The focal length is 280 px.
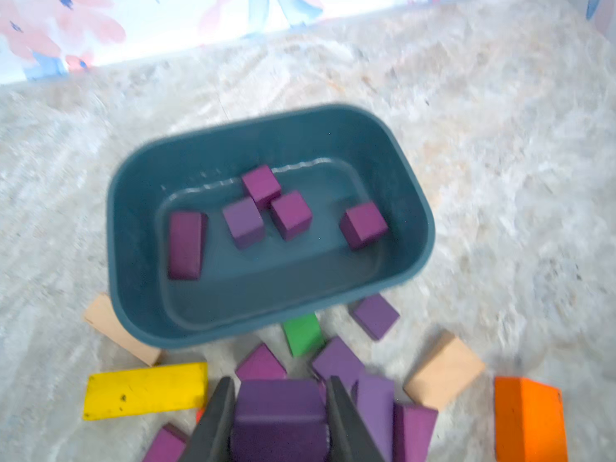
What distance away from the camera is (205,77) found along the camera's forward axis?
1.121ft

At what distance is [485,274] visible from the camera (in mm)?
284

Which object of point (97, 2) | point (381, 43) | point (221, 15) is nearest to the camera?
point (97, 2)

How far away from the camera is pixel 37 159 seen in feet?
0.906

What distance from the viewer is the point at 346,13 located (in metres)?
0.433

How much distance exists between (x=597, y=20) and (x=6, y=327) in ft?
2.825

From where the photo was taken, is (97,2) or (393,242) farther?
(97,2)

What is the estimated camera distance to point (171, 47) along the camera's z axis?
372mm

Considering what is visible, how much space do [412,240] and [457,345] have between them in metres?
0.084

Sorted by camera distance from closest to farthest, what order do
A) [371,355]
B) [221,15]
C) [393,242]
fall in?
[371,355] < [393,242] < [221,15]

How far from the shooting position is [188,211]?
0.248 meters

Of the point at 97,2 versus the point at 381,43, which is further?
the point at 381,43

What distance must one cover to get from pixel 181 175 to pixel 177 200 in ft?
0.086

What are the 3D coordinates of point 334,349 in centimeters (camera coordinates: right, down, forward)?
(1.9, 8.4, 21.5)

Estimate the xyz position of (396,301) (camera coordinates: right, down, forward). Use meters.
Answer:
(0.079, 0.060, 0.264)

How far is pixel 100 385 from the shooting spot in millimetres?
199

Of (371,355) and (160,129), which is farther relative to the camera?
(160,129)

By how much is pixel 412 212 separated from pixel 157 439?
252mm

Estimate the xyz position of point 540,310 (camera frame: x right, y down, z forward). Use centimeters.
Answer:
(21.0, 6.8, 27.7)

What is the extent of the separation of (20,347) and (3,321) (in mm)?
30

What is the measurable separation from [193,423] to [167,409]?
0.081ft

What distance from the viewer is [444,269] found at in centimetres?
28.1

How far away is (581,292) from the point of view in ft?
0.948
